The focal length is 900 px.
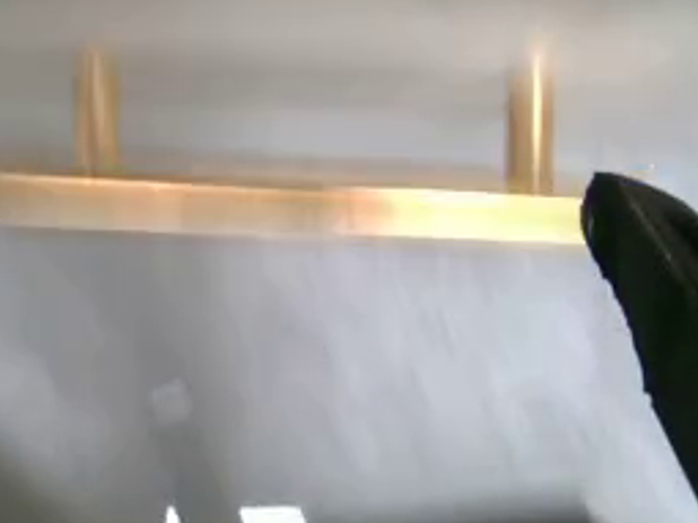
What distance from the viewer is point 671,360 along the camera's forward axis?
0.112 m

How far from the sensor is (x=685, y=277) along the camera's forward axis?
0.110 m

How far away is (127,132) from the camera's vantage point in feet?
0.877

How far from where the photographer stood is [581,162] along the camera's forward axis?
30.3 cm

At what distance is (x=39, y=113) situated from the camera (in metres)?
0.260

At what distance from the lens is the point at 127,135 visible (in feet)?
0.878
